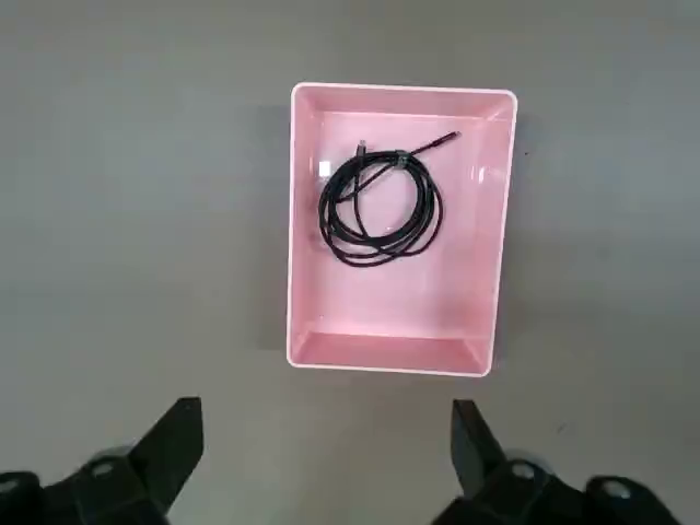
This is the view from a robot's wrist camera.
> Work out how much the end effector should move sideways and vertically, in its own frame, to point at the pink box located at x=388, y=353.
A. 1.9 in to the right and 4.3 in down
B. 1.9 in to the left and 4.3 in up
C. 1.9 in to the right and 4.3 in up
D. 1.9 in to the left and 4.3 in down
A
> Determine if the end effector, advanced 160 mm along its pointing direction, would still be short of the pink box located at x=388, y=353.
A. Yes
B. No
A
